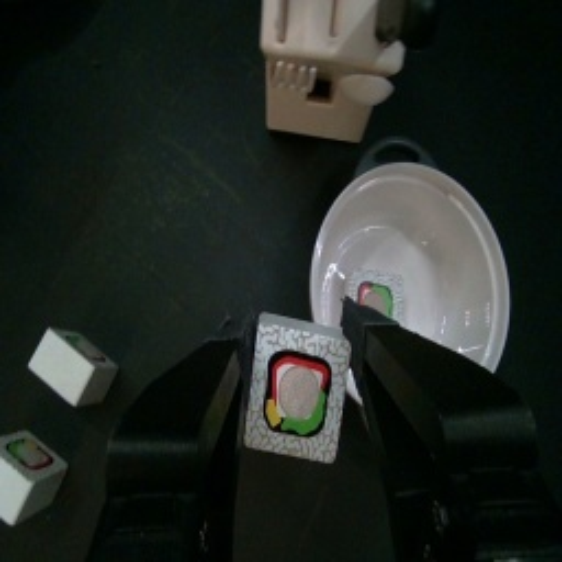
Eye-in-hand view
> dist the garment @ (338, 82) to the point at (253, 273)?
I can't see the garment here.
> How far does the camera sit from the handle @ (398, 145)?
26.6cm
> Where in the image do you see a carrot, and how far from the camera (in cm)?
I can't spot any carrot.
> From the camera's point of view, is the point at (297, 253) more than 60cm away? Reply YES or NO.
NO
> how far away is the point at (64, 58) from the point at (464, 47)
34.0cm
